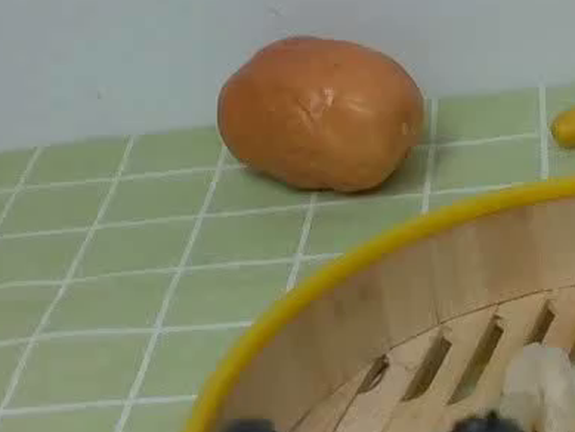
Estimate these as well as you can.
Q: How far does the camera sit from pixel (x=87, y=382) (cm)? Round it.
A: 47
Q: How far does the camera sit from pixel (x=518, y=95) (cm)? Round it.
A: 58
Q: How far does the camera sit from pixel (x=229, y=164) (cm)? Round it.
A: 58
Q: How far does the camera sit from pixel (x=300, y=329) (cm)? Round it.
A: 40
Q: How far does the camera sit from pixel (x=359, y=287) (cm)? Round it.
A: 41
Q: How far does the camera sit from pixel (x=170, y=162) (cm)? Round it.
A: 60
